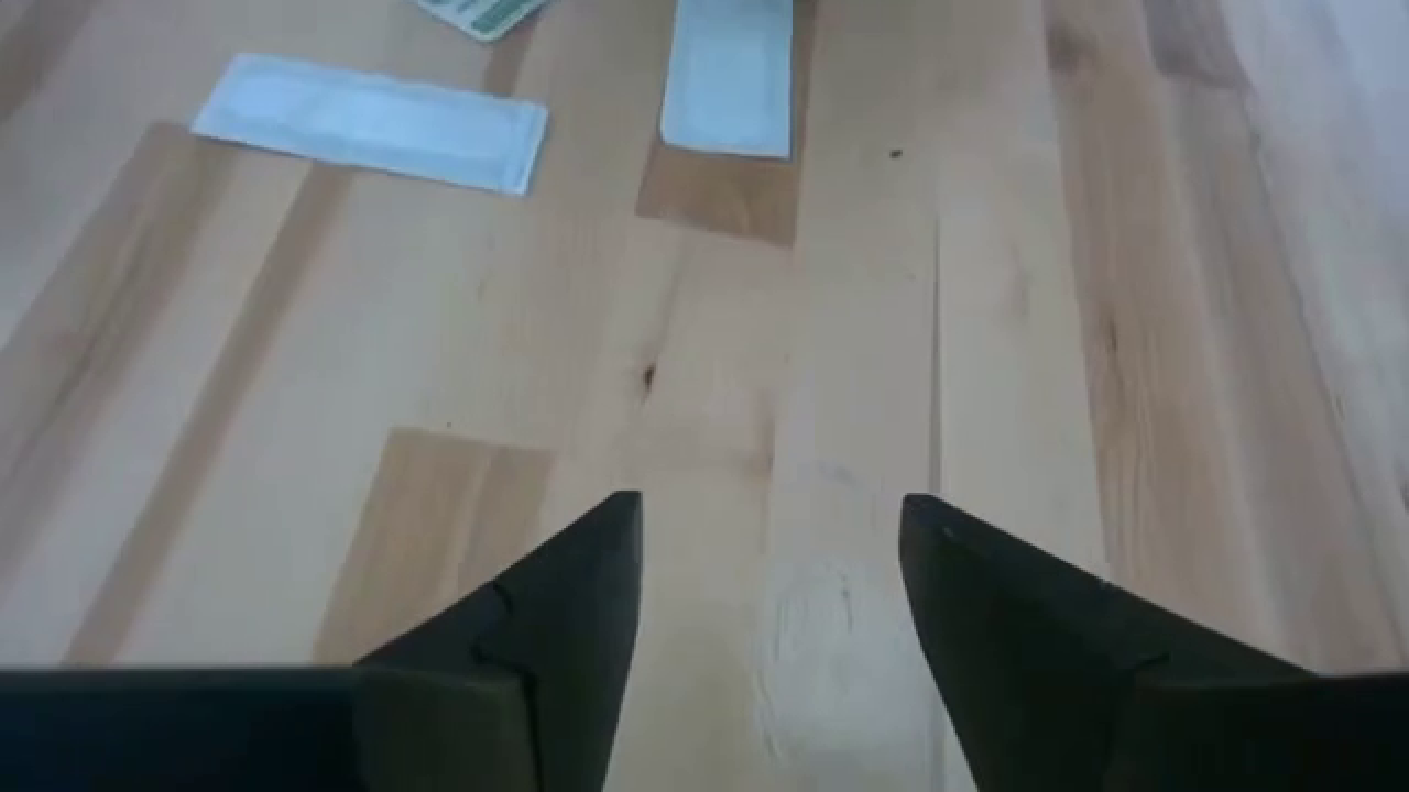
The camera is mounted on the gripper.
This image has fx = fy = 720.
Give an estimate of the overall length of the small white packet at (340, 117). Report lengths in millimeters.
Around 90 mm.
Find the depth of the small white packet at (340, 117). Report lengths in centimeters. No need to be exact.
Around 20 cm.
